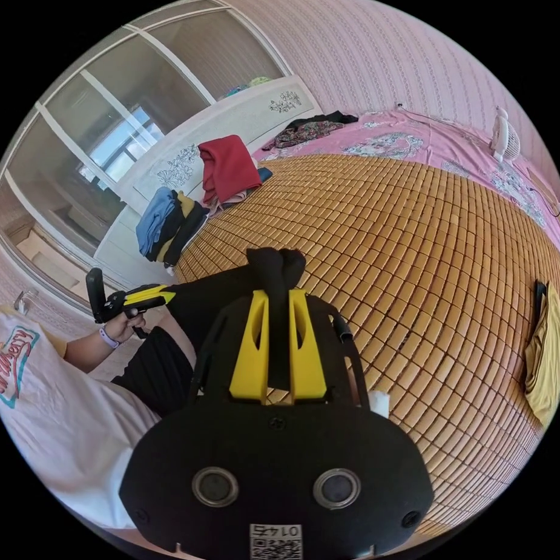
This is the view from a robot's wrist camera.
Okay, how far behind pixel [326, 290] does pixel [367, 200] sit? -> 0.068m
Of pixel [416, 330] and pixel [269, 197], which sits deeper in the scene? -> pixel [269, 197]
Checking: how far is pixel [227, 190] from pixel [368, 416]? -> 0.740m
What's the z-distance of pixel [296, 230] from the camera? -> 0.422m
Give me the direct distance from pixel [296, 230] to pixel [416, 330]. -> 0.340m
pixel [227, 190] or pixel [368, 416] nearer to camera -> pixel [368, 416]
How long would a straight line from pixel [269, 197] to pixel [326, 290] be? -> 0.442m
